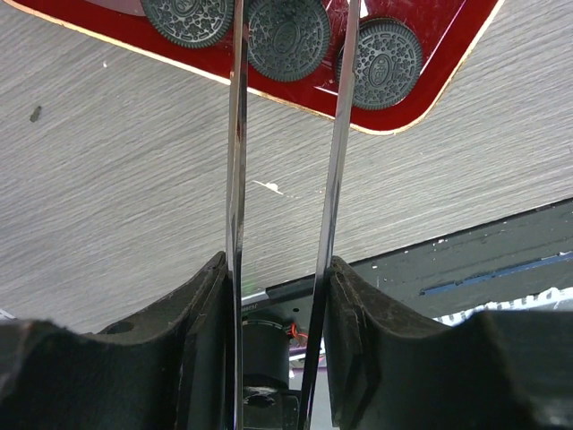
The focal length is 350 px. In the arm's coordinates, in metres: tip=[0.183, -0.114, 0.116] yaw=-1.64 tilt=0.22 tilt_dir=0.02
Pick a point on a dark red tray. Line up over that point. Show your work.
Dark red tray: at (448, 27)
Where the gripper would land: (283, 146)
Offset right in the picture ~ 0.086 m
Offset up in the picture ~ 0.075 m
Picture right, in the arm's axes = (cos(yaw), sin(yaw)) = (cos(-1.64), sin(-1.64)) = (-0.069, -0.998)
Picture up, in the arm's axes = (-sin(yaw), cos(yaw)) = (0.998, -0.069)
Move = offset right * picture right + offset up * picture up = 0.086 * (-0.069, -0.998) + 0.075 * (0.998, -0.069) = (0.069, -0.091) m
New position = tip + move = (0.183, -0.114) + (0.069, -0.091) = (0.252, -0.205) m
Length of the move = sqrt(0.069**2 + (-0.091)**2) = 0.114 m
Already lined up (within 0.02 m)? 0.114 >= 0.02, so no
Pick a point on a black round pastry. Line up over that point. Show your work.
Black round pastry: at (190, 22)
Where the gripper would land: (283, 146)
Offset right in the picture ~ -0.046 m
Offset up in the picture ~ 0.076 m
Picture right, in the arm's axes = (cos(yaw), sin(yaw)) = (cos(-1.64), sin(-1.64)) = (-0.069, -0.998)
Picture up, in the arm's axes = (-sin(yaw), cos(yaw)) = (0.998, -0.069)
Move = offset right * picture right + offset up * picture up = -0.046 * (-0.069, -0.998) + 0.076 * (0.998, -0.069) = (0.079, 0.041) m
New position = tip + move = (0.183, -0.114) + (0.079, 0.041) = (0.262, -0.073) m
Length of the move = sqrt(0.079**2 + 0.041**2) = 0.089 m
Already lined up (within 0.02 m)? 0.089 >= 0.02, so no
